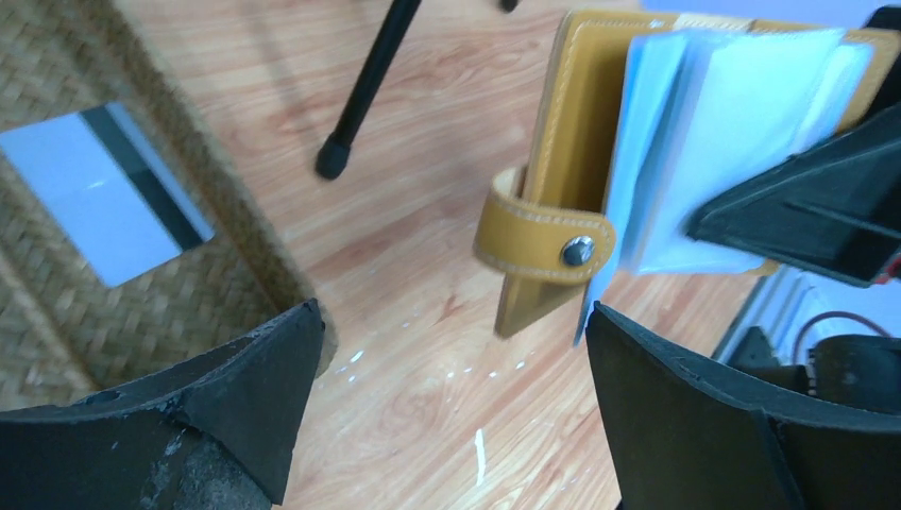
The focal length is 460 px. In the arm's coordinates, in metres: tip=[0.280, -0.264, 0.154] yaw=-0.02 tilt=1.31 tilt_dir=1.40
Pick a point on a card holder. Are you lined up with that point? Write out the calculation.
Card holder: at (545, 199)
Where the gripper would land if lowered straight down: (454, 312)
Error right in the picture ≈ 0.003 m
Error up in the picture ≈ 0.022 m
Picture right, in the arm's axes = (cos(yaw), sin(yaw)) = (cos(-0.02), sin(-0.02)) = (1.000, -0.020)
Picture up, in the arm's axes = (-sin(yaw), cos(yaw)) = (0.020, 1.000)
Move = error right * picture right + error up * picture up = 0.003 * (1.000, -0.020) + 0.022 * (0.020, 1.000) = (0.003, 0.022) m
Goal = tip + move = (0.280, -0.264) + (0.003, 0.022) = (0.283, -0.242) m
Length of the move = sqrt(0.003^2 + 0.022^2) = 0.022 m
Lined up (within 0.02 m)? 0.022 >= 0.02, so no
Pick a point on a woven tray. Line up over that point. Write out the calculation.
Woven tray: at (91, 335)
Where the gripper would land if lowered straight down: (454, 312)
Error right in the picture ≈ -0.111 m
Error up in the picture ≈ 0.004 m
Picture right, in the arm's axes = (cos(yaw), sin(yaw)) = (cos(-0.02), sin(-0.02)) = (1.000, -0.020)
Picture up, in the arm's axes = (-sin(yaw), cos(yaw)) = (0.020, 1.000)
Move = error right * picture right + error up * picture up = -0.111 * (1.000, -0.020) + 0.004 * (0.020, 1.000) = (-0.111, 0.006) m
Goal = tip + move = (0.280, -0.264) + (-0.111, 0.006) = (0.169, -0.258) m
Length of the move = sqrt((-0.111)^2 + 0.006^2) = 0.111 m
Lined up before the move (within 0.02 m)? 0.111 >= 0.02, so no
